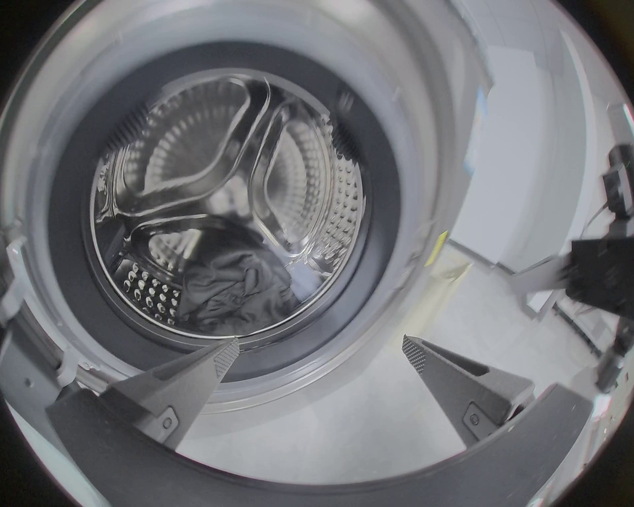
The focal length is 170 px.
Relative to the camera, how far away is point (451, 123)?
4.51 inches

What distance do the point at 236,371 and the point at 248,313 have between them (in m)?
0.085

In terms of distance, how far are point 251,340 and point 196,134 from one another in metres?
0.363

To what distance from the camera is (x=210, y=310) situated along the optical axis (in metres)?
0.234

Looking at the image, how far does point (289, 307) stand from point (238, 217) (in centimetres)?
21.6

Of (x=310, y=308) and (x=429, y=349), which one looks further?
(x=310, y=308)

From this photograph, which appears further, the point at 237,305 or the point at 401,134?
the point at 237,305

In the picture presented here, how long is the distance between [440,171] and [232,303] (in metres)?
0.323

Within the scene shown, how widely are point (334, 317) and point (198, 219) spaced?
0.320m

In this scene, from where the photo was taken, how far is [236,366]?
189 mm

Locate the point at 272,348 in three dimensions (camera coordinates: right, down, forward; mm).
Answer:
(-63, 137, 225)

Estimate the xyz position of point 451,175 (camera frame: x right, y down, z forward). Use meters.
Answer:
(0.157, -0.091, 0.156)

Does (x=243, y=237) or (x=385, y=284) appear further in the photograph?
(x=243, y=237)

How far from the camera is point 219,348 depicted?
78 mm

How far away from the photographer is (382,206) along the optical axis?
0.162m

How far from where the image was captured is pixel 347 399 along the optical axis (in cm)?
41.2

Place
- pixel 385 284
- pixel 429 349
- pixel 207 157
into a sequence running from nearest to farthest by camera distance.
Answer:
pixel 429 349 < pixel 385 284 < pixel 207 157

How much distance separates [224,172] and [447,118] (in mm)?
343

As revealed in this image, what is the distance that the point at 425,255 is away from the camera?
22.1 cm

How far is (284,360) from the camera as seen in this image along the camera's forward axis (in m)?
0.214

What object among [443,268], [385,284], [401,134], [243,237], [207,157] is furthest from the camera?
[443,268]

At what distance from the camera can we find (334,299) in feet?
0.844

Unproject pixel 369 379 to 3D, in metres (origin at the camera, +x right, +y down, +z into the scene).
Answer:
(0.174, 0.418, 0.475)
